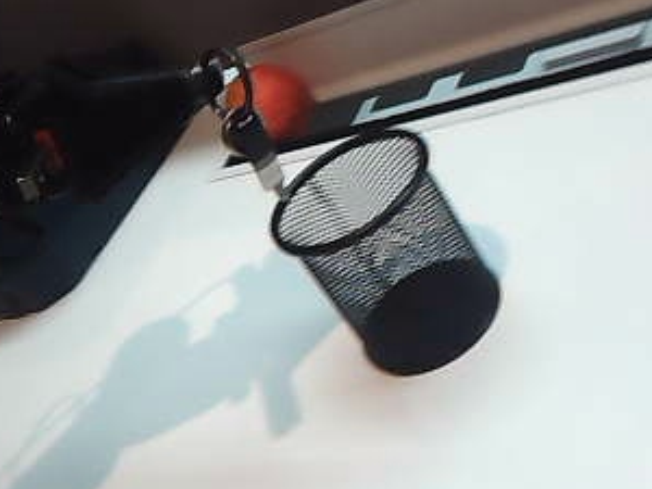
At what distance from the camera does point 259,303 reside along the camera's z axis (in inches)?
25.83

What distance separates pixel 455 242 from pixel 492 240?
0.067 meters

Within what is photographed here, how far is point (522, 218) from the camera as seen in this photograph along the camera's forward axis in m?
0.573

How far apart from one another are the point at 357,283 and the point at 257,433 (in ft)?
0.402

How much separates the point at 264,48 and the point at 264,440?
0.406 m

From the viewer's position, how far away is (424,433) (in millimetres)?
489

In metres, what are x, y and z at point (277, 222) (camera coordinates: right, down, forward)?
(-0.026, -0.011, 0.516)

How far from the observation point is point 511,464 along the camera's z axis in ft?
1.471

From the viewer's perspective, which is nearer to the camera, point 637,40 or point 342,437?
point 342,437

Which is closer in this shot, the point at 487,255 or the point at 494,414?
the point at 494,414

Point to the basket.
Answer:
(387,251)

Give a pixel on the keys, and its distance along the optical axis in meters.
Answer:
[253,159], 0.486 meters

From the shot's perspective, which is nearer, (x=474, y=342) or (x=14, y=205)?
(x=14, y=205)

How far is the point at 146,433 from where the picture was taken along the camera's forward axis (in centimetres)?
61.5

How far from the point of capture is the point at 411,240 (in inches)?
19.19

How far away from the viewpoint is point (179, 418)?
608 mm

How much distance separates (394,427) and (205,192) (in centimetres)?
37.4

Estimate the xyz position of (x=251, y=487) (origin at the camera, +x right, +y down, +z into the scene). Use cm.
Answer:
(-4.0, 13.1, 52.5)

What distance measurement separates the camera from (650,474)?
1.340 feet
